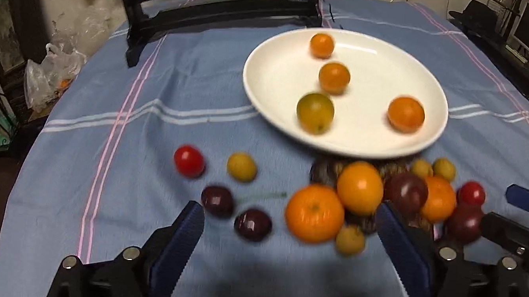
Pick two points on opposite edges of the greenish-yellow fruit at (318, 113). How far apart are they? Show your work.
Physical size ≈ 3.6 cm
Edges: (296, 113), (334, 113)
Size in the image = 334 - 296 = 38 px
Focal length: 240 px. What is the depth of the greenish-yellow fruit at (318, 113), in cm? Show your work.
Depth = focal length * physical size / size in the image = 240 * 3.6 / 38 = 22.7 cm
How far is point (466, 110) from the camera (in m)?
0.291
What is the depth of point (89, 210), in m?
0.174
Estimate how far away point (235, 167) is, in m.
0.204
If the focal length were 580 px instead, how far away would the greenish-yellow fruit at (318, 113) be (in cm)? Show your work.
Depth = focal length * physical size / size in the image = 580 * 3.6 / 38 = 54.9 cm
